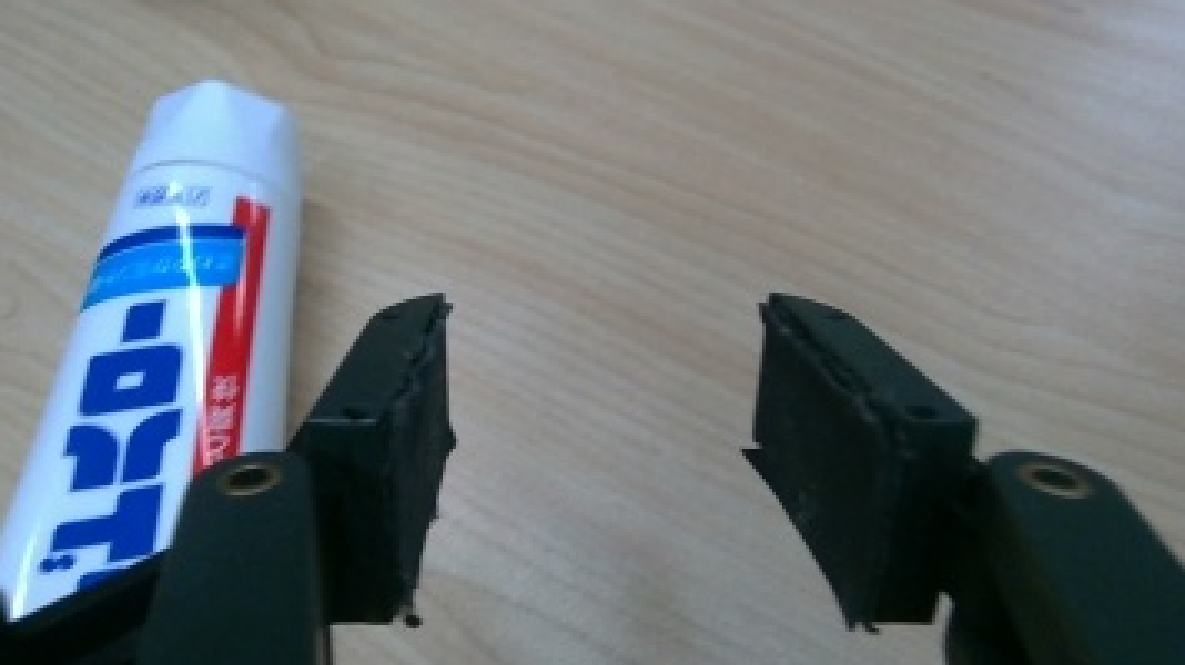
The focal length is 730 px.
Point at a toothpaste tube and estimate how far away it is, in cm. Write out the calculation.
Position in the image: (164, 403)
Endpoints: (74, 335), (284, 409)
Apparent size = sqrt((284 - 74)**2 + (409 - 335)**2) = 223 px
Physical size ~ 4.2 cm
Distance from the camera = focal length * physical size / apparent size = 730 * 4.2 / 223 = 13.7 cm
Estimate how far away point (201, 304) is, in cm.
14.0
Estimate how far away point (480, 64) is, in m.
0.23
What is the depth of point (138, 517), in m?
0.12
